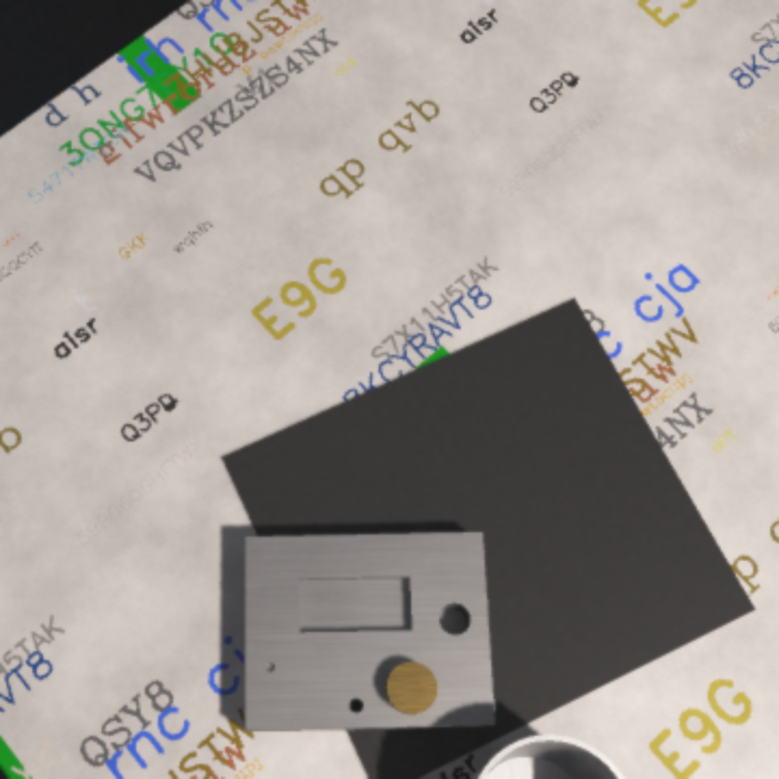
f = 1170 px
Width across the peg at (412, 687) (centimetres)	3 cm
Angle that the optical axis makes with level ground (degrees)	72°
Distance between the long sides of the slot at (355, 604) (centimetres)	3 cm
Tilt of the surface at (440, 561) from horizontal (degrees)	0°
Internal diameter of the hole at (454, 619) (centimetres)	2 cm
